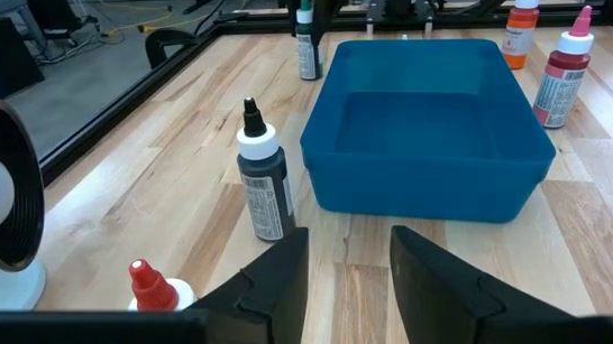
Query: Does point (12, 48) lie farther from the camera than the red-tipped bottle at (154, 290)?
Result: yes
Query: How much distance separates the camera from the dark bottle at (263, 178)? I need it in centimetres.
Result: 26.0 cm
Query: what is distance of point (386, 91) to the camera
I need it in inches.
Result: 19.5 in
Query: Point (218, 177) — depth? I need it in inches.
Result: 14.8 in
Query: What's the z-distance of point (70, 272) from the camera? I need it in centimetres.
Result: 29.8 cm
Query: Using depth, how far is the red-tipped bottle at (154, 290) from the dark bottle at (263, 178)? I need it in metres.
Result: 0.132 m
